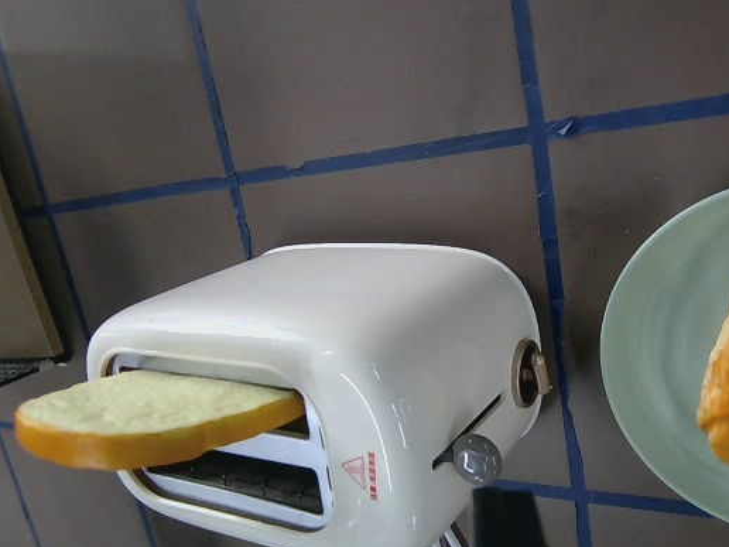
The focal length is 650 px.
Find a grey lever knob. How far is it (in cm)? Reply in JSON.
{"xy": [476, 455], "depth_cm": 29.0}
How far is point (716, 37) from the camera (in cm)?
32.2
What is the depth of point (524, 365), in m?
0.373
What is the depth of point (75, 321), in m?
0.642
